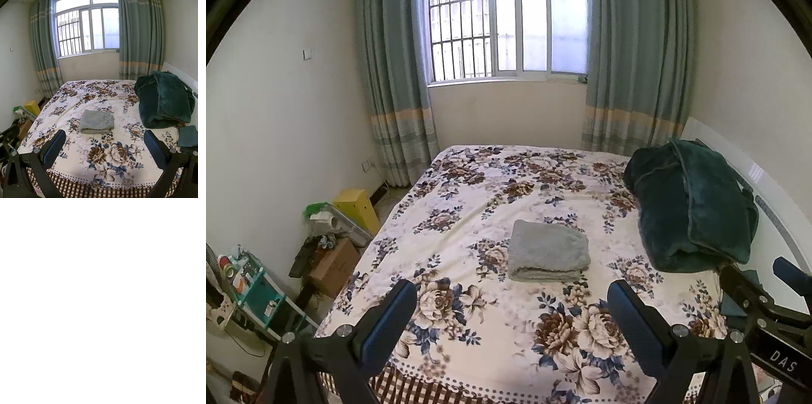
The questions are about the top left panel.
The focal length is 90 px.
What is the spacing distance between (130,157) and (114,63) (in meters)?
1.60

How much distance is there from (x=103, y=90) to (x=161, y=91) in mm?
795

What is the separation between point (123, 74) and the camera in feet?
5.58

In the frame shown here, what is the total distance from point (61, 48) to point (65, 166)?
218.8 centimetres

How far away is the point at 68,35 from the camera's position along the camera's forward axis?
1646 millimetres

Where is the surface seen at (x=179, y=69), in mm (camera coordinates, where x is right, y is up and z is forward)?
(1187, 470, 953)

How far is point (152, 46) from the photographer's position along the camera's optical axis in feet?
4.31

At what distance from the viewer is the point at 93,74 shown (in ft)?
6.15

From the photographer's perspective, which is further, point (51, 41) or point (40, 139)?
point (51, 41)

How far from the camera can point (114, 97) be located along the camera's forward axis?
1.18 meters

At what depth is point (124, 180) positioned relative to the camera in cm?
41.9

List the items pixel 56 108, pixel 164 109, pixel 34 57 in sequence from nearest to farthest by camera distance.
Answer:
pixel 164 109, pixel 56 108, pixel 34 57

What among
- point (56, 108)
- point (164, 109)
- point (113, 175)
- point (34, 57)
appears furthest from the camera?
point (34, 57)

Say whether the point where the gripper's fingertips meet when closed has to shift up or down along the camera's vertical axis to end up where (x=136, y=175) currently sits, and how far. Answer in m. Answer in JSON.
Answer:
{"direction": "down", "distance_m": 0.465}

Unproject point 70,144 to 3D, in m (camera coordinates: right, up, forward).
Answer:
(-0.246, -0.375, 0.689)

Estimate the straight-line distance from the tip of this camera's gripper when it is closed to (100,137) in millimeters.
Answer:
672

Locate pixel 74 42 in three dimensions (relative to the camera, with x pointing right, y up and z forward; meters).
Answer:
(-0.534, 1.225, 1.723)

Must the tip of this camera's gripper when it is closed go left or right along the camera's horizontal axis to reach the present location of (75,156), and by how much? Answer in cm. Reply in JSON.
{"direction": "left", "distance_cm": 19.6}

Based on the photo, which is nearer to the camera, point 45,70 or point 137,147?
point 137,147

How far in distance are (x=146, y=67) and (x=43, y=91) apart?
248.3cm

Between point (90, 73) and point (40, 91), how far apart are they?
1.37 m

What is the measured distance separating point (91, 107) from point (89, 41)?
1.43 metres

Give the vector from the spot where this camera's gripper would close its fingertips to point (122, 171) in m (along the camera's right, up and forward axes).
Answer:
(0.139, -0.442, 0.350)

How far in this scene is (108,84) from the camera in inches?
58.76

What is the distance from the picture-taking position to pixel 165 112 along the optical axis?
62.7 centimetres

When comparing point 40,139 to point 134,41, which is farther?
point 134,41

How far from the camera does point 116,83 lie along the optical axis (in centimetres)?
149.7
